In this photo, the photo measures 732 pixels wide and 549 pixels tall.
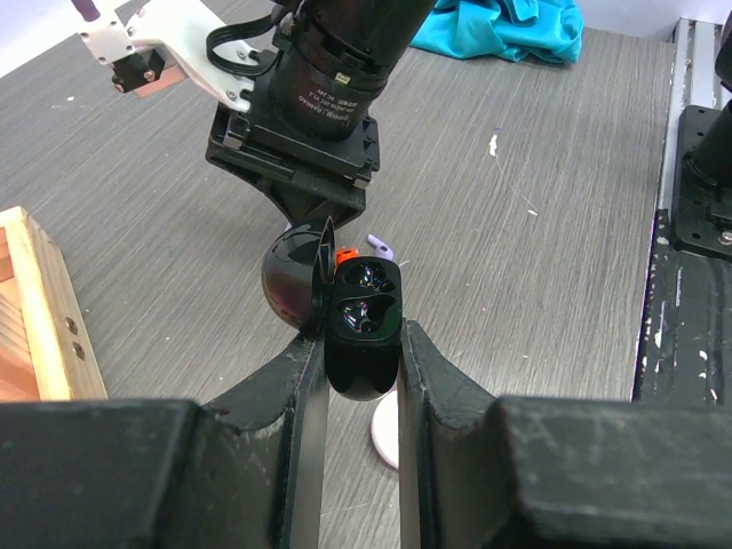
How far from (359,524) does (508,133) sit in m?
0.372

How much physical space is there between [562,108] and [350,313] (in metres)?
0.447

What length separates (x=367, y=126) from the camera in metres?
0.293

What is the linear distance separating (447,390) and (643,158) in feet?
1.437

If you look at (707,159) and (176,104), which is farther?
(176,104)

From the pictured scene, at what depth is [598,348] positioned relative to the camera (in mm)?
308

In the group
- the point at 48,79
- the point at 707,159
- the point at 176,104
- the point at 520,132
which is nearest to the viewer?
the point at 707,159

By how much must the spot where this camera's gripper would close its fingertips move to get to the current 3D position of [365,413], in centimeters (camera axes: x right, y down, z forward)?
(0.2, 7.0, 13.4)

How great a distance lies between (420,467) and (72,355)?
26.6cm

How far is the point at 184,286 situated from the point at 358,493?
0.197 meters

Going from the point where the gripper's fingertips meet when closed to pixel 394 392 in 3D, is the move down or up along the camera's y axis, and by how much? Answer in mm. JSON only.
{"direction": "down", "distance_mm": 55}

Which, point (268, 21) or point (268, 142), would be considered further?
point (268, 142)

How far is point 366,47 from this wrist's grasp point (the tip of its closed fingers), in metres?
0.139

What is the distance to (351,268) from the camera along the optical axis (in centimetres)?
13.9

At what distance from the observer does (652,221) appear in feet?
1.233

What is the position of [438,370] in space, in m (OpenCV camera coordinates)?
(0.016, 0.020, 0.098)

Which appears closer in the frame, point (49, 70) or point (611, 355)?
point (611, 355)

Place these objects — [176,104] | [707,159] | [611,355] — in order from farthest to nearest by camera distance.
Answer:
[176,104] > [707,159] > [611,355]

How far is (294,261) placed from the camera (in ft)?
0.386

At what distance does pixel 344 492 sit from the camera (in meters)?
0.257

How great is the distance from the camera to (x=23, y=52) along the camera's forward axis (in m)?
0.541

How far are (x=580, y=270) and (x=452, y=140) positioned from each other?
178 millimetres

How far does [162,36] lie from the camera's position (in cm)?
21.6

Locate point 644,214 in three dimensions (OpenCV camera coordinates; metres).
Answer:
(0.239, -0.053, 0.381)

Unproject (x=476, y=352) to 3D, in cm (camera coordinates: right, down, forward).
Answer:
(7.6, 5.3, 30.8)

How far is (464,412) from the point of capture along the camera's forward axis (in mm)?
74

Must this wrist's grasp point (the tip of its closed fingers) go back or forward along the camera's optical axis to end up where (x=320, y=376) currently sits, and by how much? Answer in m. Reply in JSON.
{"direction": "back", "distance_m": 0.039}
